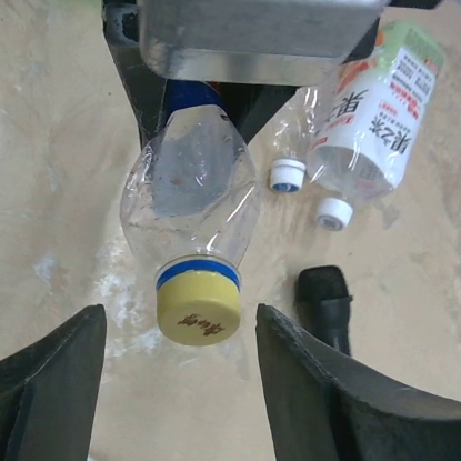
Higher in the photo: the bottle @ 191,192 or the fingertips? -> The bottle @ 191,192.
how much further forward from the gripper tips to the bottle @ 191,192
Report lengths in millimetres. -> 49 mm.
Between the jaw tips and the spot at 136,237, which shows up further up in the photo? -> The spot at 136,237.
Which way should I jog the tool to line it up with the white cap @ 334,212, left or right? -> Right.
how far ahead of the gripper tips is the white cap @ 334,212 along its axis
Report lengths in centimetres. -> 20.1 cm.
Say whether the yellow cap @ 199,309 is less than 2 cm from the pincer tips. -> Yes.
